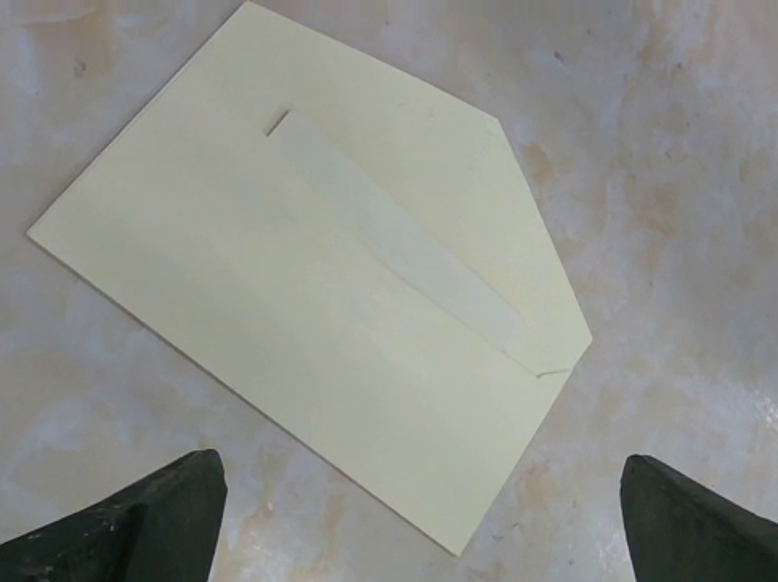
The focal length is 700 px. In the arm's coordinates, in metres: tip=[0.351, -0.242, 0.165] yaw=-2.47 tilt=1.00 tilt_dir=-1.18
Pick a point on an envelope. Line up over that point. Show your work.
Envelope: pixel (299, 217)
Spot straight below the gripper: (274, 455)
Offset right in the picture ≈ 0.006 m
Offset up in the picture ≈ 0.100 m
Picture right, in the arm's axes = (cos(yaw), sin(yaw)) = (cos(-2.47), sin(-2.47)) = (-0.783, -0.622)
Picture up, in the arm's axes = (-sin(yaw), cos(yaw)) = (0.622, -0.783)
Move = offset right × picture right + offset up × picture up = 0.006 × (-0.783, -0.622) + 0.100 × (0.622, -0.783) = (0.058, -0.082) m
New position = tip + move = (0.351, -0.242) + (0.058, -0.082) = (0.409, -0.324) m
Distance to move = √(0.058² + (-0.082)²) = 0.100 m
Lined up to begin with (within 0.02 m)? 0.100 ≥ 0.02, so no
